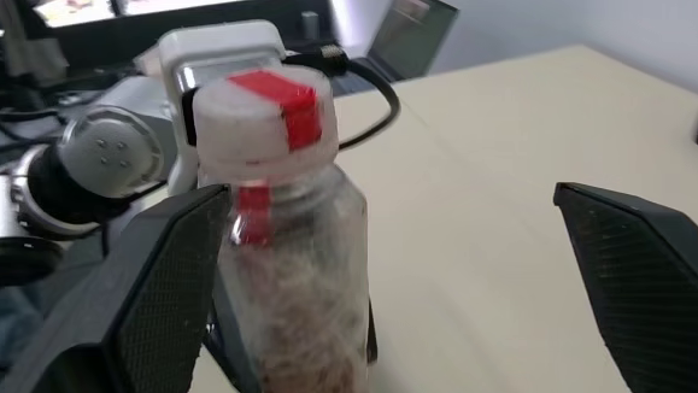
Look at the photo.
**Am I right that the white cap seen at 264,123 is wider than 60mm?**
Nope.

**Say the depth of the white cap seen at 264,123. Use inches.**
4.4in.

